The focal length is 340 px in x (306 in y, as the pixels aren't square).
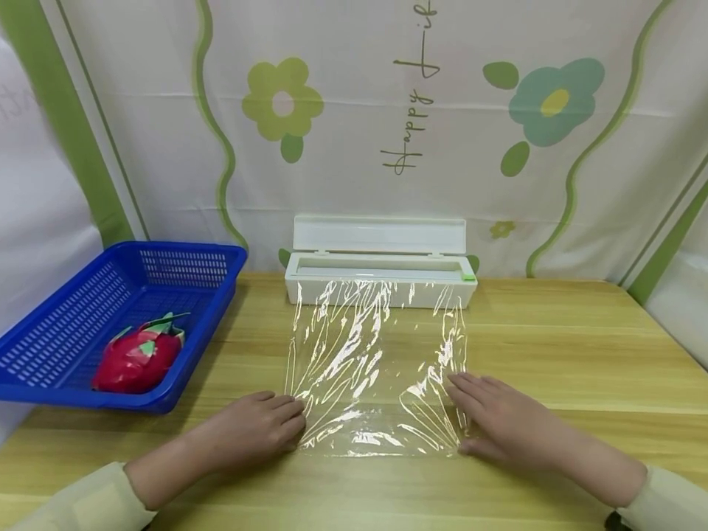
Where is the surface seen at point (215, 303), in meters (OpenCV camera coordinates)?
(-0.216, 0.066, 0.524)

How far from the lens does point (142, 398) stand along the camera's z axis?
0.382 metres

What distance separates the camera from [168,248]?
2.142 ft

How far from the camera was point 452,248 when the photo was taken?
2.212 feet

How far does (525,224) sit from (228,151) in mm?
579

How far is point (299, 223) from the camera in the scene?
0.672m

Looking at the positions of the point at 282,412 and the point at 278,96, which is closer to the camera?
the point at 282,412

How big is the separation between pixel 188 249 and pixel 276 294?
194 mm

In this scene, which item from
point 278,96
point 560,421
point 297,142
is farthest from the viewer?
point 297,142

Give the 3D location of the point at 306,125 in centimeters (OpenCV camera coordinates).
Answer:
(-7.8, -25.6, 56.1)

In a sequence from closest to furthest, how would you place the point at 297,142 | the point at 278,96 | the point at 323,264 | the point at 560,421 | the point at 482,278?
1. the point at 560,421
2. the point at 278,96
3. the point at 297,142
4. the point at 323,264
5. the point at 482,278

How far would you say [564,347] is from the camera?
1.944ft

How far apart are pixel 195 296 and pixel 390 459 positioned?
47.1 cm

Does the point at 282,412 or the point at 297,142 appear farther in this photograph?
the point at 297,142

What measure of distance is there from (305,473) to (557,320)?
20.25 inches

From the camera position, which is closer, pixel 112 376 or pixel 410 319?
pixel 112 376

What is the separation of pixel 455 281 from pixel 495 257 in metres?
0.169

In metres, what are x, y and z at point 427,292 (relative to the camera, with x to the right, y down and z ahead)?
(0.127, 0.052, 0.598)

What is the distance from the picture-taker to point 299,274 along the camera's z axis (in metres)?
0.631

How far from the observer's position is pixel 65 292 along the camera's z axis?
0.524 m

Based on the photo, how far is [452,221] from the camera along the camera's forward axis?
679 mm

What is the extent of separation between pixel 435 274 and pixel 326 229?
0.758ft

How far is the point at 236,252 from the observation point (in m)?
0.620
